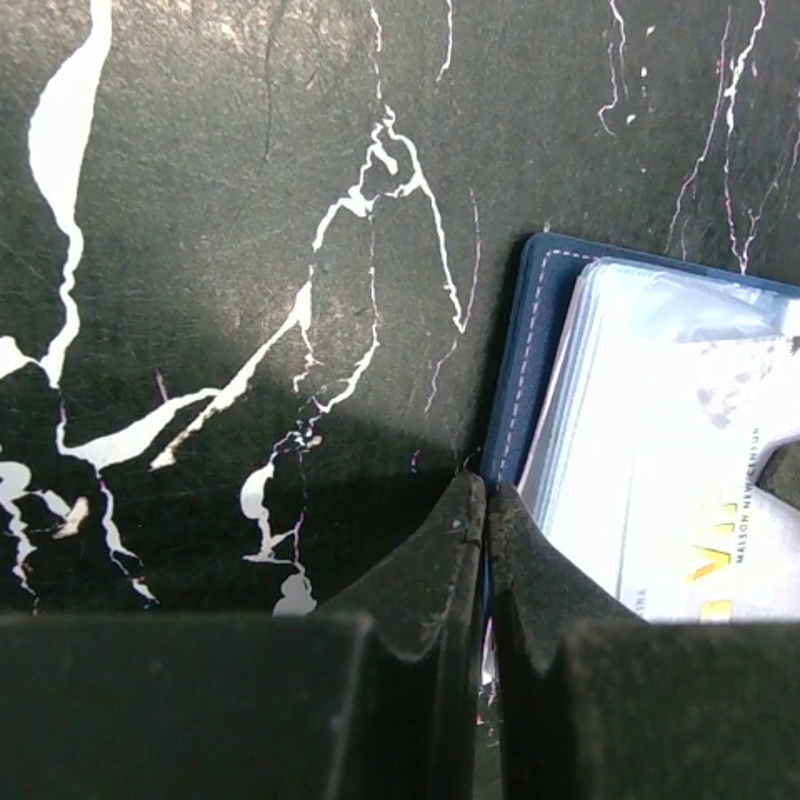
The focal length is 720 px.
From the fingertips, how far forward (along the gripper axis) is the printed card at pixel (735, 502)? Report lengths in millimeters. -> The forward offset of the printed card at pixel (735, 502) from the gripper's fingertips along the gripper's pointing direction is 18 mm.
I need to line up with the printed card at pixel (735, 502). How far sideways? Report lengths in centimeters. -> The side-to-side move that centers the gripper on the printed card at pixel (735, 502) is 6.5 cm to the right.
